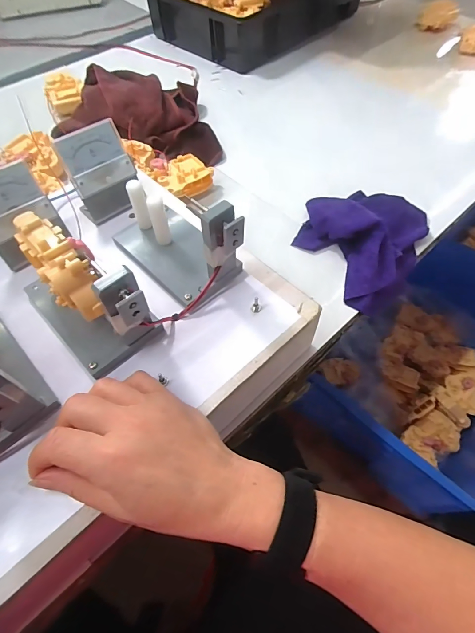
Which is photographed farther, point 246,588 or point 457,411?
point 457,411

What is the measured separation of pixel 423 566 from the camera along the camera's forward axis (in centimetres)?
21.2

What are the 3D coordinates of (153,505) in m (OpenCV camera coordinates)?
(-0.049, 0.111, 0.206)

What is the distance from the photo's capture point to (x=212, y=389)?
0.277 meters

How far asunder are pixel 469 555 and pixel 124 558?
49.4cm

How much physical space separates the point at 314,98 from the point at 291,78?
0.078m

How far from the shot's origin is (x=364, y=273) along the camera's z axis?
1.319 feet

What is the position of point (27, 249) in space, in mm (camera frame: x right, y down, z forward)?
(-158, -50, 266)

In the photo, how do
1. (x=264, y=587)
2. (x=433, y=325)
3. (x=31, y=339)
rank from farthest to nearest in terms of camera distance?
(x=433, y=325)
(x=264, y=587)
(x=31, y=339)

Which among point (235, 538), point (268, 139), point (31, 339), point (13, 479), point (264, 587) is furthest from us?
point (268, 139)

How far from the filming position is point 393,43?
0.762 meters

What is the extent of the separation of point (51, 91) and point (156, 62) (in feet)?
0.741

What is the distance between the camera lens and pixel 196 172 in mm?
482

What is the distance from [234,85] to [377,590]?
757 millimetres

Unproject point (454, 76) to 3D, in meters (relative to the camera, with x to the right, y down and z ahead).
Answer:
(0.411, -0.456, 0.669)

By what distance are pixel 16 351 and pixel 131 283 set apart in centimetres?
13.7

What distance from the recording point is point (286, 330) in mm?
305

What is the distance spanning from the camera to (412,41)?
0.761m

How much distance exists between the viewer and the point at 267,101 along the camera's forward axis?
24.94 inches

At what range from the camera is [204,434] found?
246 millimetres

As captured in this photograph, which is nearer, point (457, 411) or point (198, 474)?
point (198, 474)

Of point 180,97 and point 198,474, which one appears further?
point 180,97

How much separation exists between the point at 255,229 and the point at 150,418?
11.86 inches
